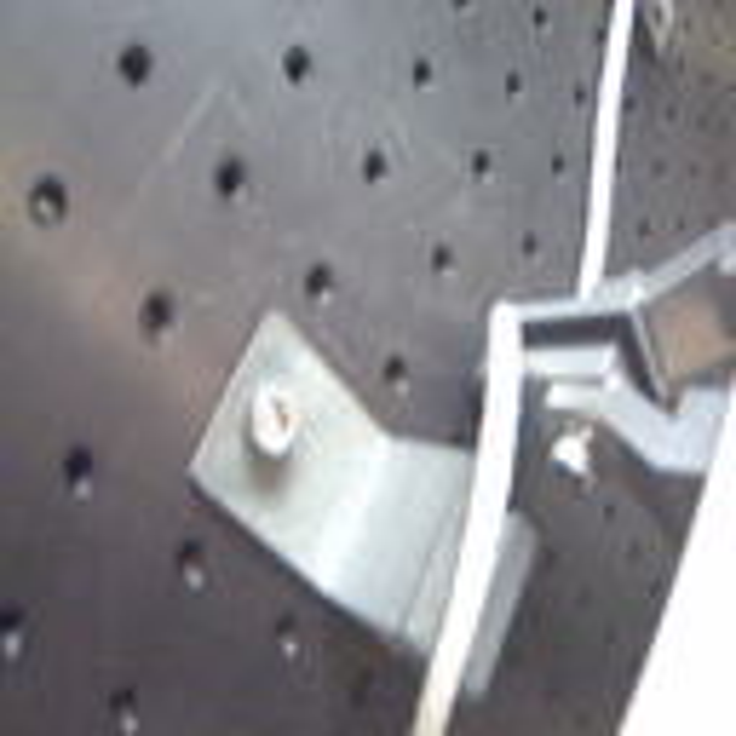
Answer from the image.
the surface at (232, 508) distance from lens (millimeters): 107
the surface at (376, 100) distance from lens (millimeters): 129
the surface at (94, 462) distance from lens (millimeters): 95
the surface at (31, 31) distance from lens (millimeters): 85
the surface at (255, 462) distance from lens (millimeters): 110
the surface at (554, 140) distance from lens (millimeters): 168
